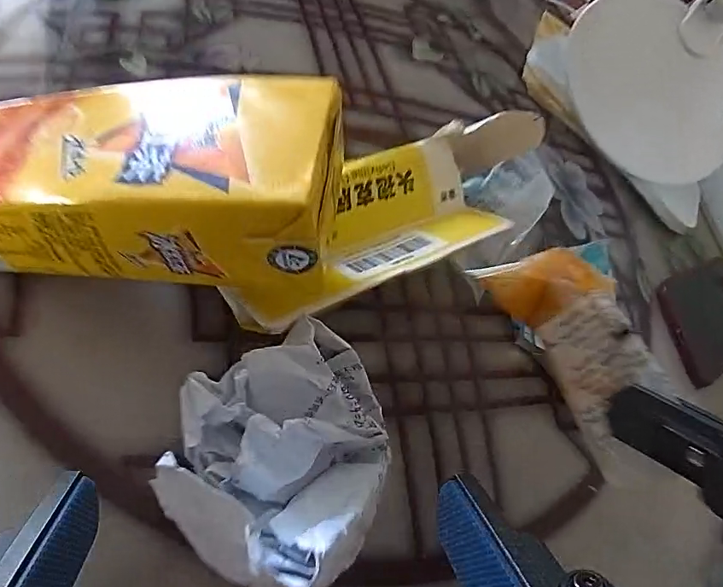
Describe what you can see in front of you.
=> A yellow box with orange and dark printed designs lies on a patterned surface, next to a flattened piece of yellow packaging with a barcode. A wad of pale paper sits between your gripper fingers, and a partly clear packet with an orange end lies to the right. A round white object is at the upper right, with a dark object below it at the right edge.
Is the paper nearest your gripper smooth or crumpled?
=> It is crumpled into a loose ball.
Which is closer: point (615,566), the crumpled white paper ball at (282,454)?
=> the crumpled white paper ball at (282,454)
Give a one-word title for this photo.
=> Clutter
